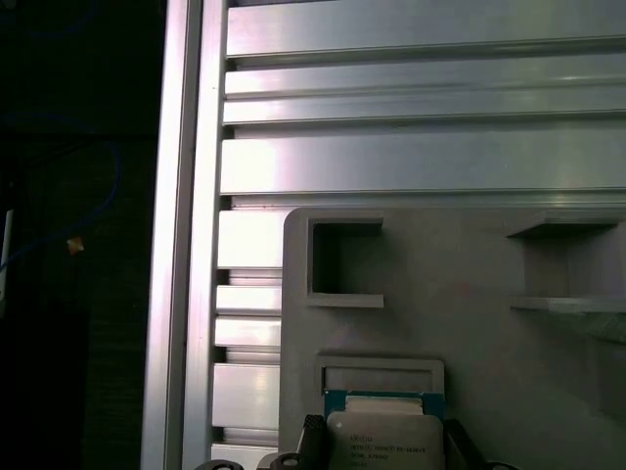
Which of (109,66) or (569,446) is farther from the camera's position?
(109,66)

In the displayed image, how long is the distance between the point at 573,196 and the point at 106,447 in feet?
4.330

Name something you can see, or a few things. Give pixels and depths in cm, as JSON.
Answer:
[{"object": "cpu", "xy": [384, 445], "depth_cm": 13.8}]

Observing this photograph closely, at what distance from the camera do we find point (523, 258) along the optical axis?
18.9 cm

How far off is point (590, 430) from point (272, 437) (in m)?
0.154

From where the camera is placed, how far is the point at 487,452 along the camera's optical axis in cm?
18.5

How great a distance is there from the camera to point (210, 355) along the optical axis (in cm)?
19.6

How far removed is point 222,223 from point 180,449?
0.386 feet

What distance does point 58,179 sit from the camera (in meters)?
1.183

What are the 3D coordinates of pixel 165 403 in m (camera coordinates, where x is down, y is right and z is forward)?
(0.082, -0.075, 0.194)

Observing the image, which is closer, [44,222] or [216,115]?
[216,115]

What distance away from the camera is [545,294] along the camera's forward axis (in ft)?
0.615

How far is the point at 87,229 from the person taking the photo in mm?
1163

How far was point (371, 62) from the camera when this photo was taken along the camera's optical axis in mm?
207

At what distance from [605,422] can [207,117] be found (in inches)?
9.81

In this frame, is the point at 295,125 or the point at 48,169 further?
the point at 48,169

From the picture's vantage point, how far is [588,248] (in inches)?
6.93

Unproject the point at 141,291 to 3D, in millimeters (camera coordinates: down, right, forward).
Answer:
(150, -511, 1145)
